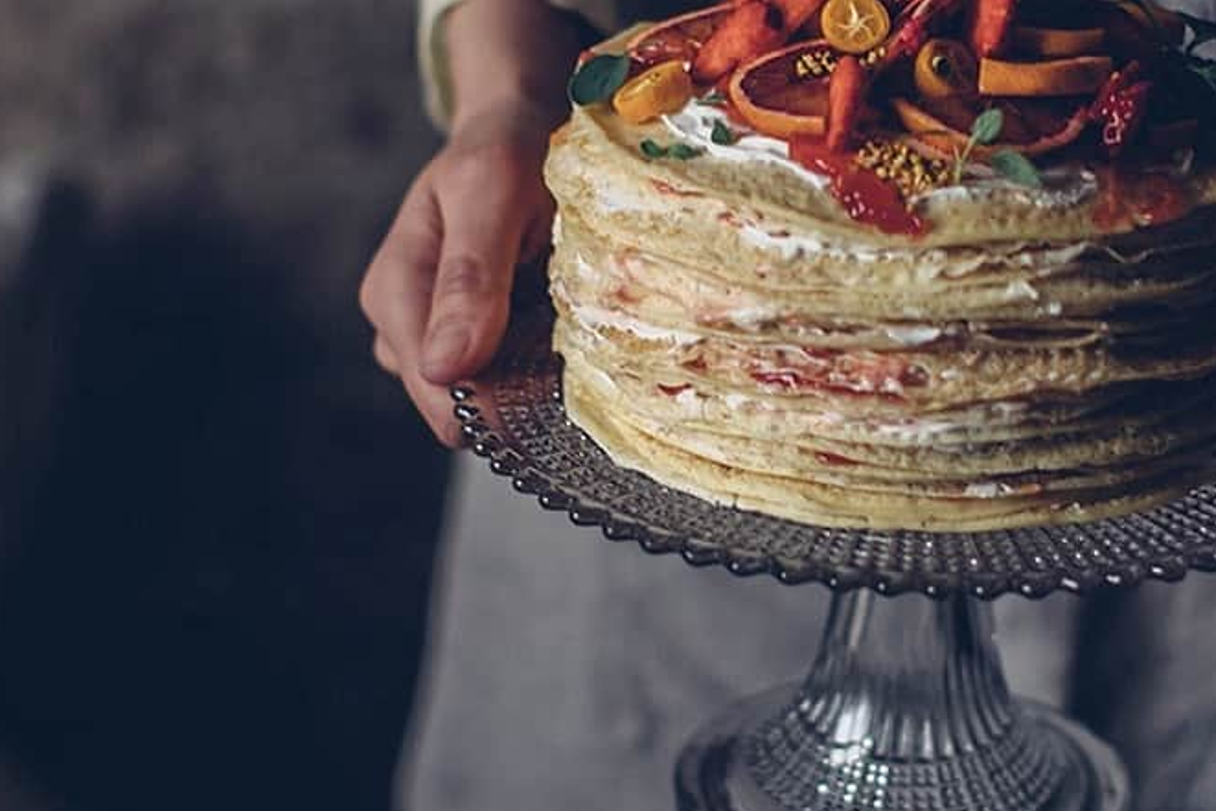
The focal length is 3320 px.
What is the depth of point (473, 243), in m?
1.010
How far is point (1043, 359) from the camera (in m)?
0.938
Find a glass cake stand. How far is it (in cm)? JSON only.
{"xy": [913, 648], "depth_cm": 104.5}
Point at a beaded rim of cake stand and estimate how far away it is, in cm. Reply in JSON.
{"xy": [907, 554], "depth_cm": 93.0}
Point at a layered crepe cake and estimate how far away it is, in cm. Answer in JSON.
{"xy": [918, 234], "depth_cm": 91.6}
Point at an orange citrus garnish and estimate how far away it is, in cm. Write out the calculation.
Position in the image: (1045, 76)
Opposite edges: (977, 78), (1112, 72)
Apparent span = sqrt((1112 - 977)**2 + (78 - 72)**2) = 135 px
Real span ~ 3.8 cm
Distance = focal length * real span / apparent span = 3320 * 3.8 / 135 = 93.5 cm
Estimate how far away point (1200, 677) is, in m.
1.166
